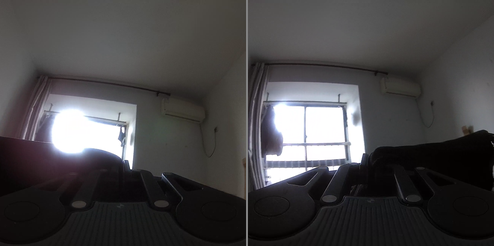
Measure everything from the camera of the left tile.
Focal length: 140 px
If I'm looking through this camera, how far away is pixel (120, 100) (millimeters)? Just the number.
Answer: 2164
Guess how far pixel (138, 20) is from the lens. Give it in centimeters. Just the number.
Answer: 122.1
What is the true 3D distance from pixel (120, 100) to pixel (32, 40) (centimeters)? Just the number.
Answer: 165.1
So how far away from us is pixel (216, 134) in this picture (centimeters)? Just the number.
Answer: 172.9
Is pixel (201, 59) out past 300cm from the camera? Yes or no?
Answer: no
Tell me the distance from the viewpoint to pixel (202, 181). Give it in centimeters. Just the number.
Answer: 171.9
